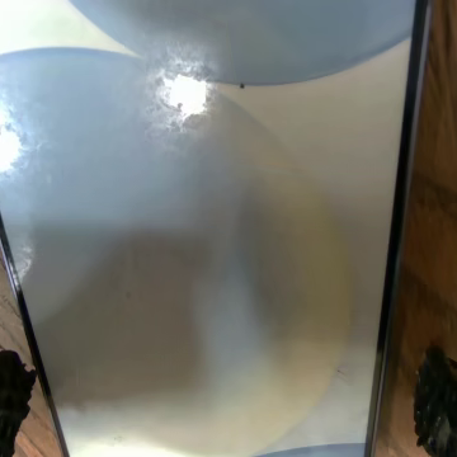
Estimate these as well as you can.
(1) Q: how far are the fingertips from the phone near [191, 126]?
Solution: around 5.7 cm
